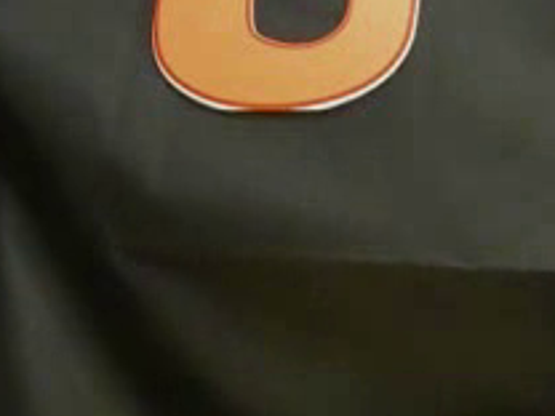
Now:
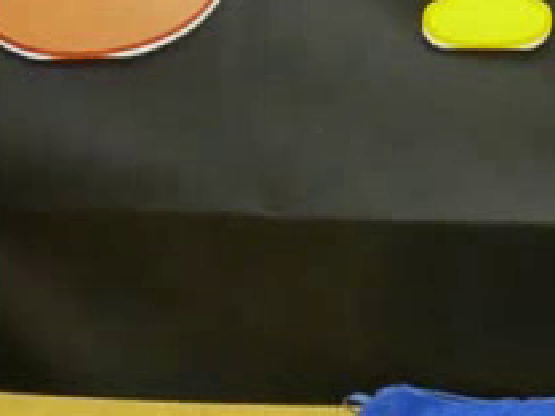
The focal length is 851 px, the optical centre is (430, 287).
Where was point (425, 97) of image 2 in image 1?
out of view
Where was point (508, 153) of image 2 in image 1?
out of view
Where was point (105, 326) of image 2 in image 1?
[294, 367]
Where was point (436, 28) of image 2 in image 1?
out of view
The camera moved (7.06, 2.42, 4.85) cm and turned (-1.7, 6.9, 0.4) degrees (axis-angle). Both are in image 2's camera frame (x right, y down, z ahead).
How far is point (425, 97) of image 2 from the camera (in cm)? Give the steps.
Same point in image 1: out of view, so can't triangulate
Depth by eye ≈ 71.3 cm
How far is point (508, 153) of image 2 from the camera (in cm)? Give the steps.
Same point in image 1: out of view, so can't triangulate
Depth by eye ≈ 71.4 cm
